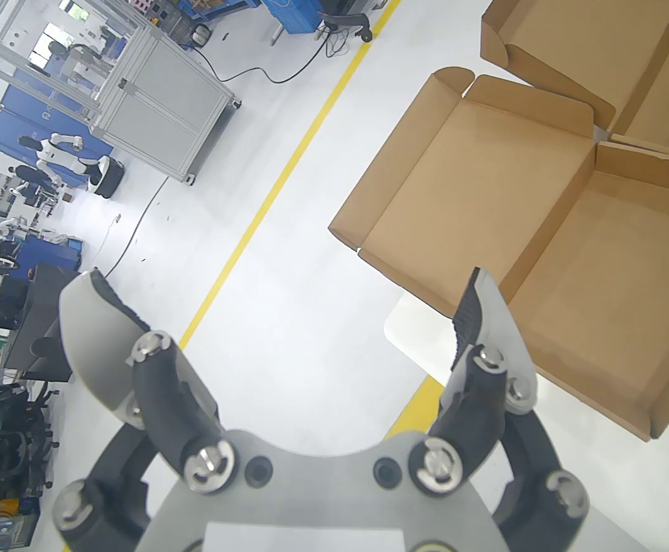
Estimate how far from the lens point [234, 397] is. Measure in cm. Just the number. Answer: 177.5
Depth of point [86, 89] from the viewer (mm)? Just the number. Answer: 2137
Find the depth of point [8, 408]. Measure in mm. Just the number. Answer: 3019
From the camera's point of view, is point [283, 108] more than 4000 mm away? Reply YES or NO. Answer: NO
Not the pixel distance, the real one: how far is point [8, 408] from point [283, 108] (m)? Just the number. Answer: 4.338
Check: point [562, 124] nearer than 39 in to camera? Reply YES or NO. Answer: YES
